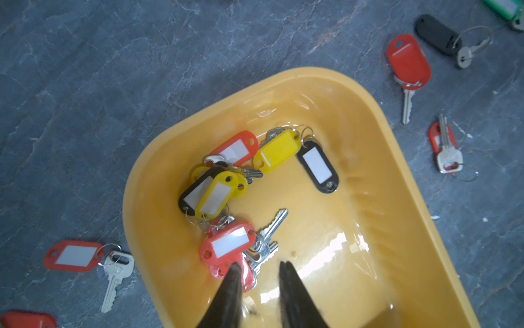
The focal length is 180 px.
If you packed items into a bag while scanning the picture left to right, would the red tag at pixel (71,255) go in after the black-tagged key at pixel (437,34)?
No.
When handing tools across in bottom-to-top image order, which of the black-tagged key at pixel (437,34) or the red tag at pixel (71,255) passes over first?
The red tag.
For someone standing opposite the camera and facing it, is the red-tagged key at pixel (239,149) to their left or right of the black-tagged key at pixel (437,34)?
Right.
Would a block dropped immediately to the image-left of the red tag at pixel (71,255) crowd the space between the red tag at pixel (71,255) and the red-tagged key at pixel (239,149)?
No.
